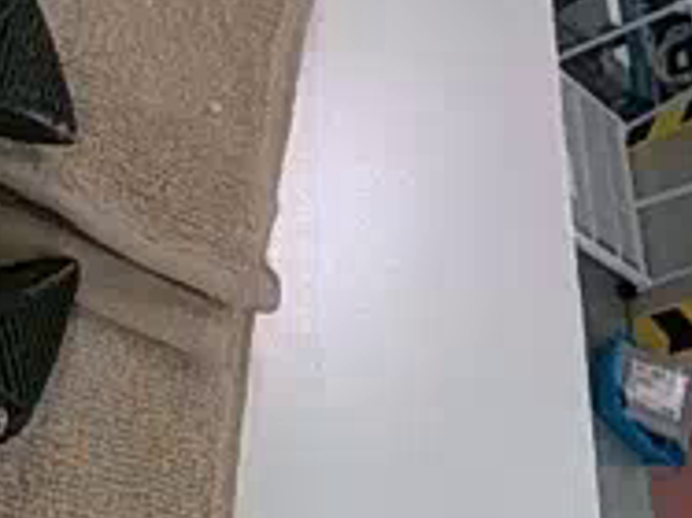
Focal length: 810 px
Of the surface at (75, 516) and the surface at (312, 249), the more distant from the viewpoint is the surface at (312, 249).
The surface at (38, 135) sits 19 centimeters from the camera.
The range from the camera to the surface at (582, 249) is 202 centimeters.
The surface at (75, 516) lies at a distance from the surface at (582, 249) of about 193 centimeters.
